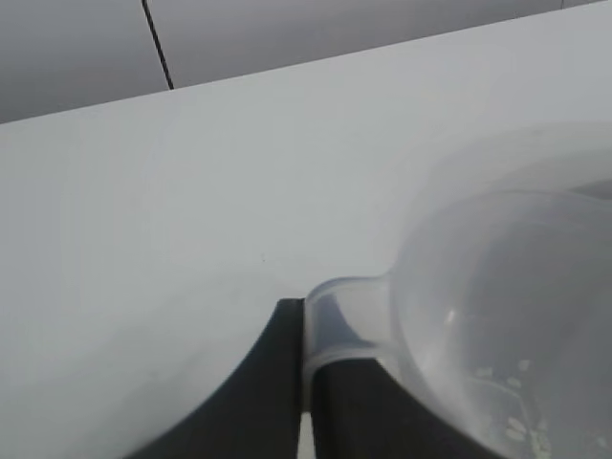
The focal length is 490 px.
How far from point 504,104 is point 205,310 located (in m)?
0.23

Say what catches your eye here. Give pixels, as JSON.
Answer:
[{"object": "scoop", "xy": [498, 306]}]

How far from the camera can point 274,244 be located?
0.25m

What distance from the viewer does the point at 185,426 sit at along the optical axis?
0.226 ft

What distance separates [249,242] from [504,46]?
0.865 ft

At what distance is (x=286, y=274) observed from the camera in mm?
234

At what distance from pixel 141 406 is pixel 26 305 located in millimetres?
87

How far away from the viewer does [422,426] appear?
0.224ft

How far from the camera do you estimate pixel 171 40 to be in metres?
0.41

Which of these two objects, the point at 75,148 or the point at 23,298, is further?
the point at 75,148

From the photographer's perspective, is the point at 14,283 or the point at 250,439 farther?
the point at 14,283

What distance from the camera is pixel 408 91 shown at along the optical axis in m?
0.34

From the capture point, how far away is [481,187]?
26.6 cm

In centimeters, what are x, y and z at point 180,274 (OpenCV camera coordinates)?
(-6.4, 2.8, 23.9)

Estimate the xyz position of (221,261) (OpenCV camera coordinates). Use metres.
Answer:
(-0.045, 0.022, 0.243)

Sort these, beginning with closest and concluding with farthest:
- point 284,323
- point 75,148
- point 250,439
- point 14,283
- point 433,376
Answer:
1. point 250,439
2. point 284,323
3. point 433,376
4. point 14,283
5. point 75,148

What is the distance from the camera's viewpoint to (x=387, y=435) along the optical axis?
65 mm

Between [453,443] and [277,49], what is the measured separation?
418 millimetres
